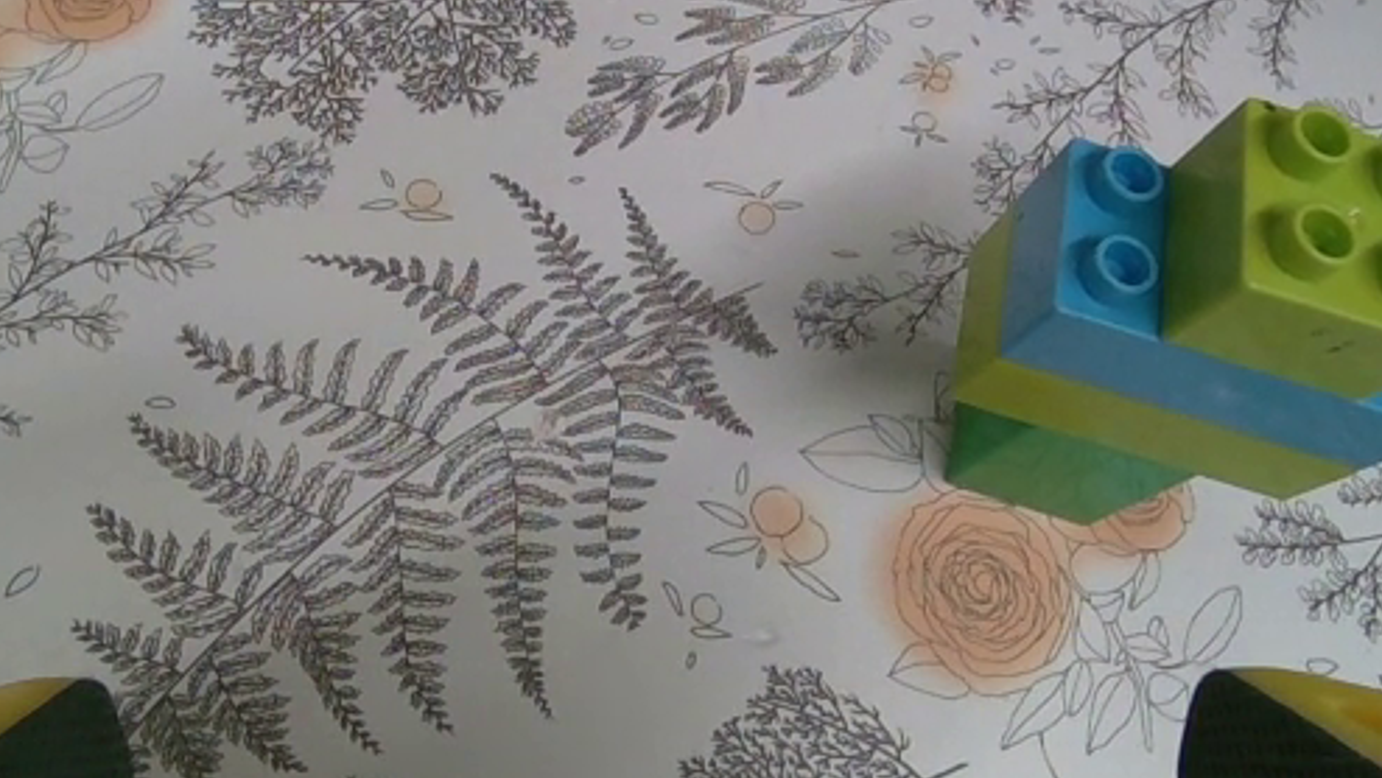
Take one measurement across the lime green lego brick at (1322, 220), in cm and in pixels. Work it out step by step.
Actual span ≈ 3.8 cm
Edge pixels: (1306, 380), (1334, 113)
Span in pixels = √((1334 - 1306)² + (380 - 113)²) = 268 px
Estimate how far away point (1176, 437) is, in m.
0.18
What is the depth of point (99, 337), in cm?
21.2
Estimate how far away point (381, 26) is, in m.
0.25
